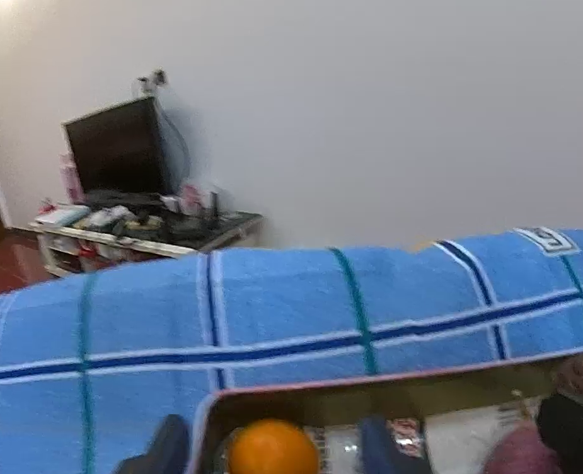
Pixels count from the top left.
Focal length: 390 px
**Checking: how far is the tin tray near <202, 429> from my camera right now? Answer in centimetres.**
12.9 centimetres.

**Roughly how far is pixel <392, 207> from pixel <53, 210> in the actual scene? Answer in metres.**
1.987 metres.

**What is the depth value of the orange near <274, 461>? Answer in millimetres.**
126 millimetres.

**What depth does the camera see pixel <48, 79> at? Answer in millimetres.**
2036 millimetres.

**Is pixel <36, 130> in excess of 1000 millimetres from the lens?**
Yes.

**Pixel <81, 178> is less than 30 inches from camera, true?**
No.

